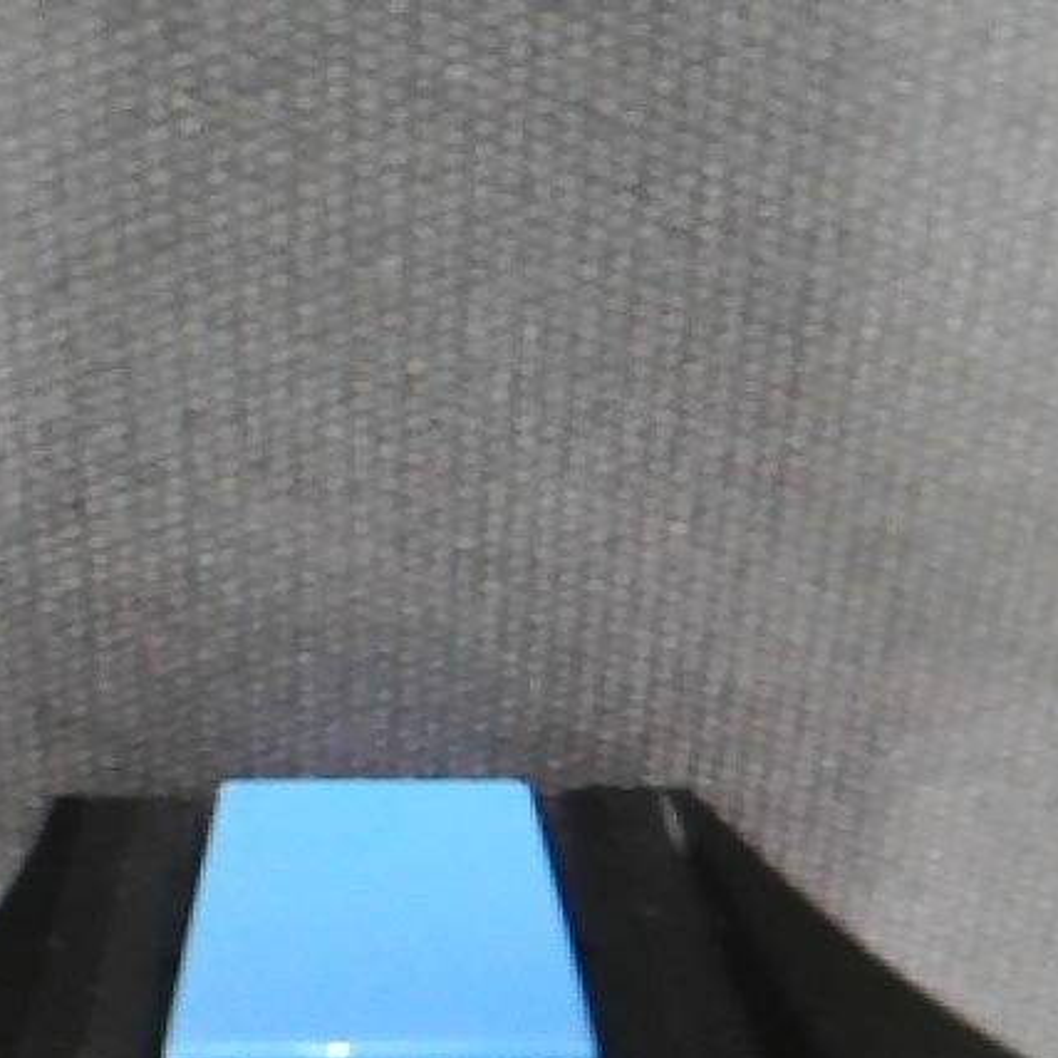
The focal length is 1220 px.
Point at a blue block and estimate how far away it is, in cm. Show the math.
Position in the image: (382, 1014)
Endpoints: (177, 984), (581, 984)
Span in pixels = 581 - 177 = 404 px
Physical span ≈ 2.7 cm
Distance from the camera = focal length · physical span / span in pixels = 1220 · 2.7 / 404 = 8.2 cm
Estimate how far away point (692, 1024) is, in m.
0.082
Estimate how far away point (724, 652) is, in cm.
11.4
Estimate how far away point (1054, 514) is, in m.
0.108
